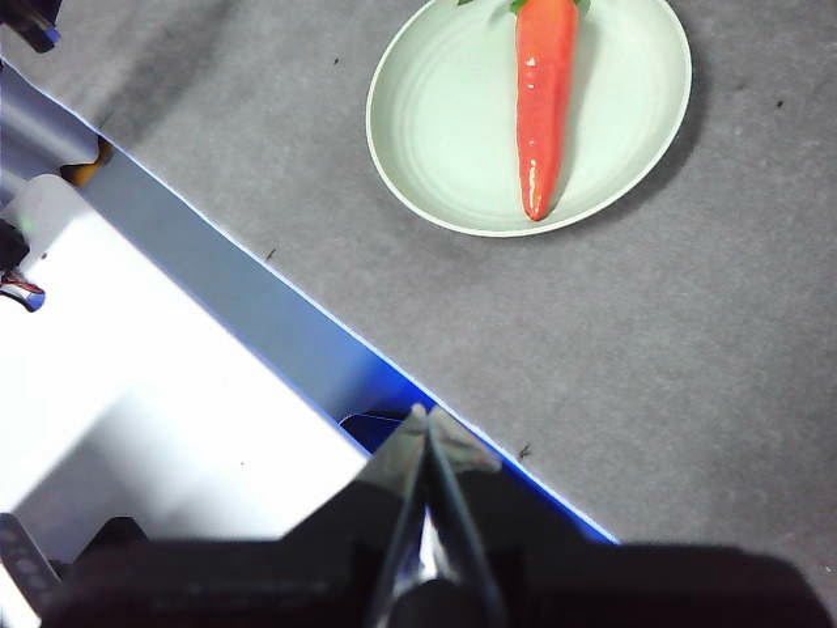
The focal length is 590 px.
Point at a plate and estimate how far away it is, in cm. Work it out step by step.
Position in the image: (445, 118)
Opposite edges: (366, 118), (683, 118)
Apparent size = 683 − 366 = 317 px
True size ≈ 19.4 cm
Depth = focal length × true size / apparent size = 590 × 19.4 / 317 = 36.1 cm
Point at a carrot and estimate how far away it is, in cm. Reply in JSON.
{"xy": [546, 98], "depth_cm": 34.9}
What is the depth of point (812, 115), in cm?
33.3
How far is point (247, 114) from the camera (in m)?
0.456
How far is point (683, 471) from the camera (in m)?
0.299
